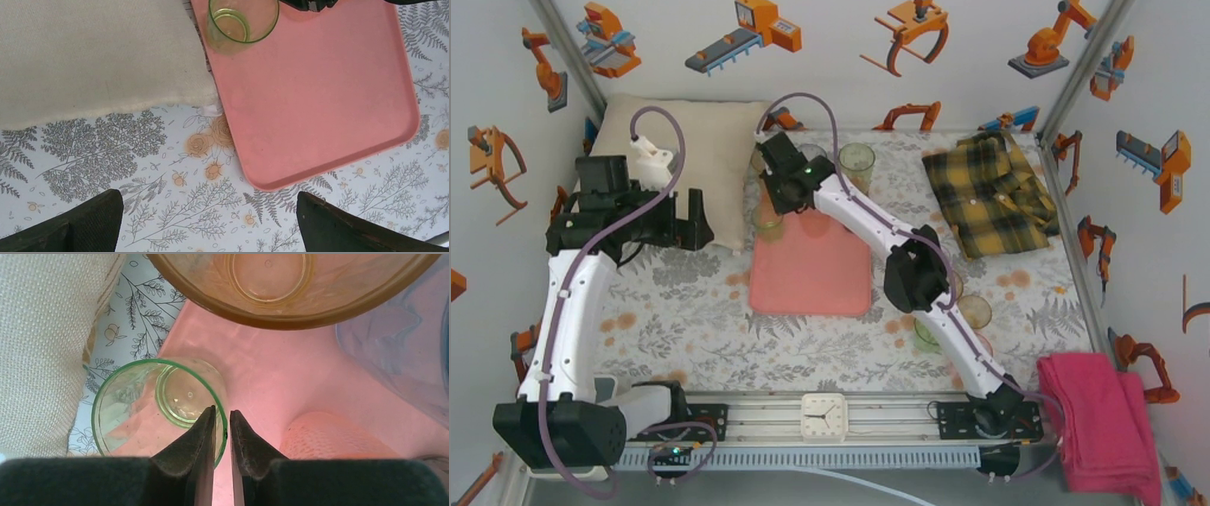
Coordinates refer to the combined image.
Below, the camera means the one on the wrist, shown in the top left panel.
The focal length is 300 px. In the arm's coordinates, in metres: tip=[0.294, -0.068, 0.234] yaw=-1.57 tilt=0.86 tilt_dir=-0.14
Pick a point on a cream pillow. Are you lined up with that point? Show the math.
Cream pillow: at (73, 46)
Where the gripper would land if lowered vertically: (181, 170)
Gap right in the picture ~ -0.092 m
Gap up in the picture ~ 0.106 m
Picture right, in the arm's axes = (cos(yaw), sin(yaw)) = (cos(-1.57), sin(-1.57)) = (0.001, -1.000)
Picture up, in the arm's axes = (-sin(yaw), cos(yaw)) = (1.000, 0.001)
Move = gap right * picture right + gap up * picture up = -0.092 * (0.001, -1.000) + 0.106 * (1.000, 0.001) = (0.106, 0.092) m
Target = tip + move = (0.294, -0.068) + (0.106, 0.092) = (0.400, 0.024) m
Length of the move = sqrt(0.106**2 + 0.092**2) = 0.140 m
Lined up (within 0.02 m)? 0.140 >= 0.02, so no
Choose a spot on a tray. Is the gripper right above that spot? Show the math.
Tray: at (321, 91)
Where the gripper would land if lowered vertically: (181, 170)
Gap right in the picture ~ 0.188 m
Gap up in the picture ~ 0.104 m
Picture right, in the arm's axes = (cos(yaw), sin(yaw)) = (cos(-1.57), sin(-1.57)) = (0.001, -1.000)
Picture up, in the arm's axes = (-sin(yaw), cos(yaw)) = (1.000, 0.001)
Move = gap right * picture right + gap up * picture up = 0.188 * (0.001, -1.000) + 0.104 * (1.000, 0.001) = (0.104, -0.188) m
Target = tip + move = (0.294, -0.068) + (0.104, -0.188) = (0.398, -0.256) m
Length of the move = sqrt(0.104**2 + (-0.188)**2) = 0.215 m
Lined up (within 0.02 m)? 0.215 >= 0.02, so no
